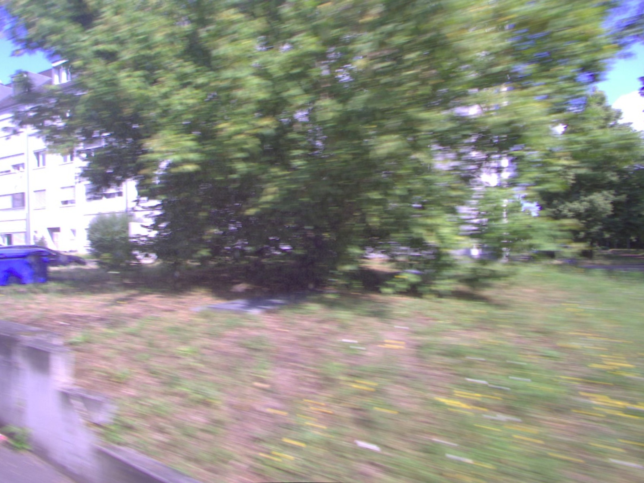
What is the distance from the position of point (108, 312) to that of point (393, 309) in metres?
3.30

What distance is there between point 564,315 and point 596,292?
254cm

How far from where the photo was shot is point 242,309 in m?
4.43

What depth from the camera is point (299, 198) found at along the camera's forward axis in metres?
4.36

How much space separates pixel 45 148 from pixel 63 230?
28160 mm

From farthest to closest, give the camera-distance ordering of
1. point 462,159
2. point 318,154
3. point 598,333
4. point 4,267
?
1. point 4,267
2. point 462,159
3. point 598,333
4. point 318,154

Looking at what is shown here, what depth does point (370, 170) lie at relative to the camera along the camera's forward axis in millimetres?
4394

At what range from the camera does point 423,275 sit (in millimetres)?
5398

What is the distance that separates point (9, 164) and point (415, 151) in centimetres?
3851

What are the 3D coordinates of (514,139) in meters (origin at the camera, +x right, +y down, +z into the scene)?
(1.45, -0.74, 3.10)

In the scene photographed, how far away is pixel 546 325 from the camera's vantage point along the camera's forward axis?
4.38 metres

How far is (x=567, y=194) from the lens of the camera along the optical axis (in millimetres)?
33402

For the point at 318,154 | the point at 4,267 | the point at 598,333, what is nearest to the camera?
the point at 318,154

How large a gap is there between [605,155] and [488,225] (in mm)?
1621

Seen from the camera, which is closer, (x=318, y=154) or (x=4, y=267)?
(x=318, y=154)

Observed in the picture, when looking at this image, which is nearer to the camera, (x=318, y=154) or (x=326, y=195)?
(x=318, y=154)

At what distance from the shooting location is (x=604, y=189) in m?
32.4

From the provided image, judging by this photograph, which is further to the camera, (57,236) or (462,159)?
(57,236)

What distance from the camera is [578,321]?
4.85 meters

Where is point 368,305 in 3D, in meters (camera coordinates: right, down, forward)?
(0.58, 0.78, 5.00)

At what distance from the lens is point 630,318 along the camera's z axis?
4.82 meters

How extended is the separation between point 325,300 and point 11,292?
16.4 ft

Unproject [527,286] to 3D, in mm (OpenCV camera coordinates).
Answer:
(3320, 703, 6633)
